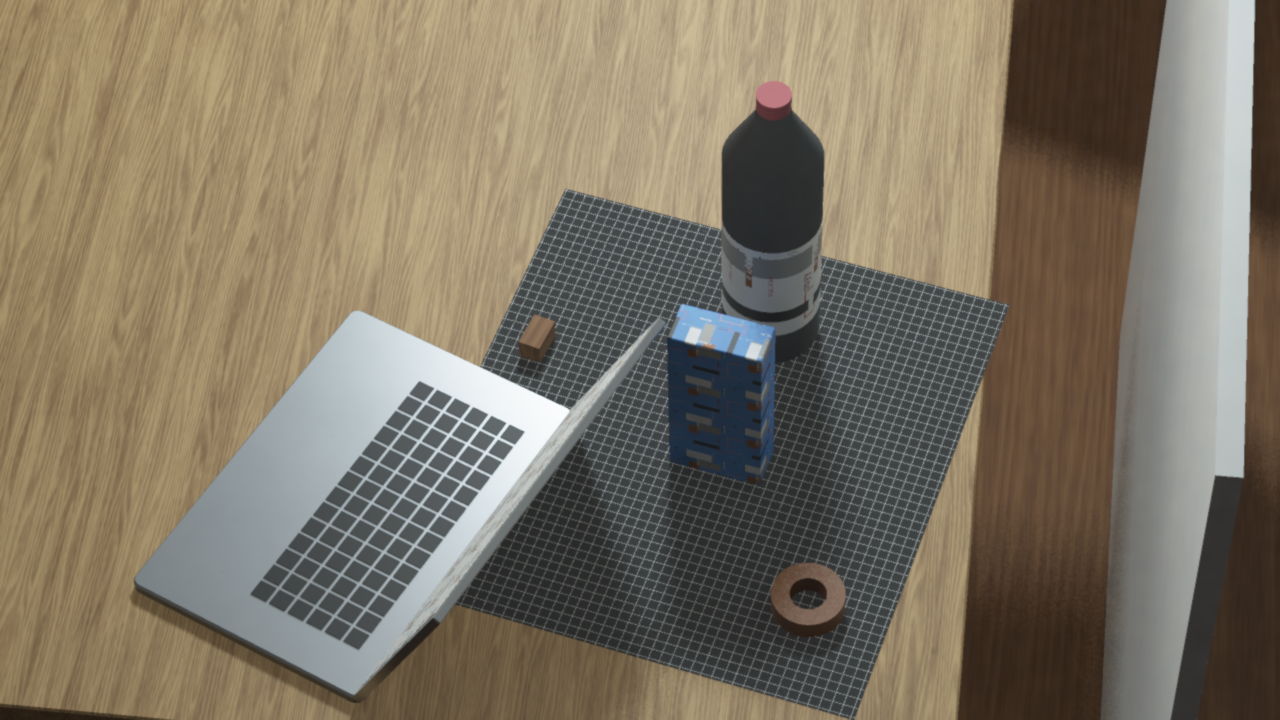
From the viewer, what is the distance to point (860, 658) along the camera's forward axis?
10.050 ft

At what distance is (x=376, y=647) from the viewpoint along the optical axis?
3065 millimetres

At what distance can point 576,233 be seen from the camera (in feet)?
11.00

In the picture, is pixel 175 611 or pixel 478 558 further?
pixel 175 611

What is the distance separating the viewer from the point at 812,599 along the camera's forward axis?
310.1cm

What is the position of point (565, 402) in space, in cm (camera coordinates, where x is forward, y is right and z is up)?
(323.3, -6.6, -3.8)

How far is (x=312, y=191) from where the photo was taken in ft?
11.12

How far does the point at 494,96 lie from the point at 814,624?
67.8 cm

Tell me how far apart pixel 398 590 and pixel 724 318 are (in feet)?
1.19

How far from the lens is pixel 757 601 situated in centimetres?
310.0

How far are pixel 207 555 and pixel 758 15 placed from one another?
2.618 ft

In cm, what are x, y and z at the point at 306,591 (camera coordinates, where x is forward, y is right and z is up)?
(310.0, -28.4, -19.7)

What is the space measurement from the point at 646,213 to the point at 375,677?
0.59m

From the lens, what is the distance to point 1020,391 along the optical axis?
14.020 feet

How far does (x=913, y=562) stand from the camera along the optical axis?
122.91 inches

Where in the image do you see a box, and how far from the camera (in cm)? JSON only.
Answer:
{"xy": [721, 394], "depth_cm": 308.7}

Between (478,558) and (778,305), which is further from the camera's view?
(778,305)
